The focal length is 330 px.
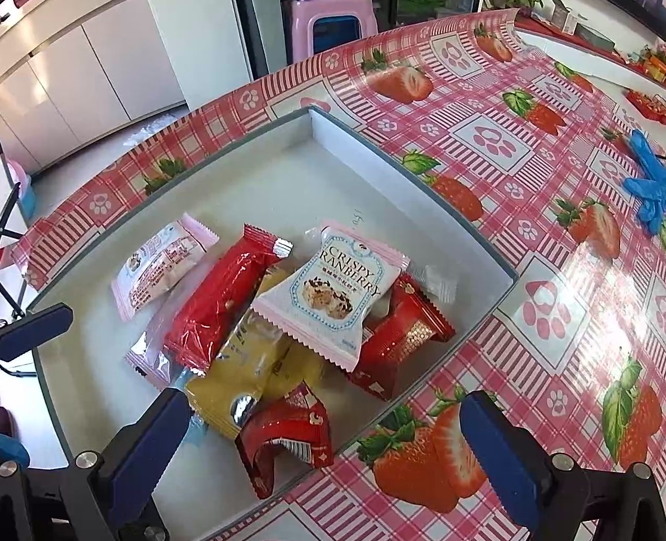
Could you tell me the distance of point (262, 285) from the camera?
0.179 meters

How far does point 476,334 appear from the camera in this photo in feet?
0.633

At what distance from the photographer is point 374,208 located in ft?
0.775

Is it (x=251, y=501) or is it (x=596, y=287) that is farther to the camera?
(x=596, y=287)

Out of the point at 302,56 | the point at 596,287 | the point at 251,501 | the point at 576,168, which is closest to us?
the point at 251,501

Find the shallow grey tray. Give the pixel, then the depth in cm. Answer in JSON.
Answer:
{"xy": [430, 200], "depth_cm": 20.8}

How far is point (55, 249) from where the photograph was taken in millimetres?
193

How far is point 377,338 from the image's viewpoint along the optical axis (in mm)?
161

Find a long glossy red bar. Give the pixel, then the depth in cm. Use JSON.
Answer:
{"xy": [219, 300], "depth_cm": 16.9}

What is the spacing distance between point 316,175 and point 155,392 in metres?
0.199

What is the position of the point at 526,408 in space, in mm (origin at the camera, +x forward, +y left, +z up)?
(169, -127, -86)

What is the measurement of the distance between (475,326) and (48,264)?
318 millimetres

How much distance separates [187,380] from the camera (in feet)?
0.529

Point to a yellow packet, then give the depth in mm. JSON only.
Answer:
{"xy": [250, 375], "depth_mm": 156}

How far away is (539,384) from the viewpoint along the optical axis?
0.577 ft

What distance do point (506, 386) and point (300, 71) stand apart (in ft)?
0.991

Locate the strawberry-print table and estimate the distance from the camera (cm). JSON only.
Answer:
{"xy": [583, 306], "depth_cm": 19.9}

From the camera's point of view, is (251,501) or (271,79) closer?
(251,501)

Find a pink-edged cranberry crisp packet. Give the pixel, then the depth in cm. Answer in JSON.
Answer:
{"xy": [160, 266], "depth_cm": 18.4}

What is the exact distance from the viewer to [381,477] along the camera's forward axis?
15.6 centimetres

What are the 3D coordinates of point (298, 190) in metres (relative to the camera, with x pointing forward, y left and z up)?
(0.246, 0.026, 0.063)

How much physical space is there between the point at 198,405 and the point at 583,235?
0.325 metres
